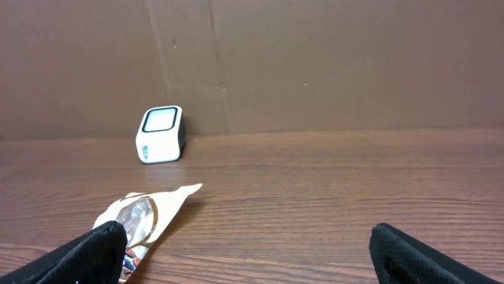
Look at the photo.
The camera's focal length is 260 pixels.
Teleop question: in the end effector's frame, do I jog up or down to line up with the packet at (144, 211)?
down
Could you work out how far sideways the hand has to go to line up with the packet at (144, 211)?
left by 14.1 centimetres
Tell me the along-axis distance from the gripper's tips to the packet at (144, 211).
19.5 centimetres
